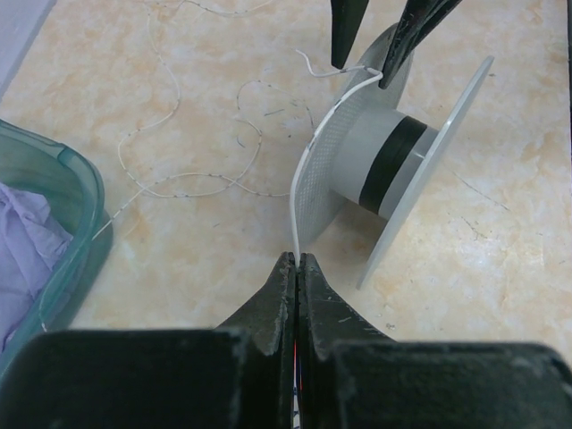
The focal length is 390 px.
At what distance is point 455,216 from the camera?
393 millimetres

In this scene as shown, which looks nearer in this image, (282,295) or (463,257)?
(282,295)

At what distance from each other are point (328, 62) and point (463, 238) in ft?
0.88

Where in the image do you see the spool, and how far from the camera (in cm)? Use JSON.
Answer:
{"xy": [379, 161], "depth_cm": 27.3}

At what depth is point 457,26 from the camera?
47.6 cm

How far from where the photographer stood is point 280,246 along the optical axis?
1.329ft

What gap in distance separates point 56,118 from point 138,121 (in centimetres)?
11.4

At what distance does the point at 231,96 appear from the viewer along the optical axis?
48.0cm

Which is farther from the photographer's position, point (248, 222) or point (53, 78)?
point (53, 78)

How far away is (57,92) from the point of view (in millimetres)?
517

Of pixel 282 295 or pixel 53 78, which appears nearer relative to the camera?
pixel 282 295

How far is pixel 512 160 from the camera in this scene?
40.6 centimetres

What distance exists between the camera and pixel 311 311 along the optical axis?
0.09 m

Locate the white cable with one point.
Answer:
(298, 174)

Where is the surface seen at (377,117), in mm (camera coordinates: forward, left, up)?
(277, -66, 70)

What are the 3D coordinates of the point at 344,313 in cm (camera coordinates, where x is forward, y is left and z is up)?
(9.1, -1.4, -2.3)

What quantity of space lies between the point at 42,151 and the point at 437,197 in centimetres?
40.2

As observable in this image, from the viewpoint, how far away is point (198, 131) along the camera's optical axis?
46.7 cm

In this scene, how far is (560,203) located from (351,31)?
0.30 meters
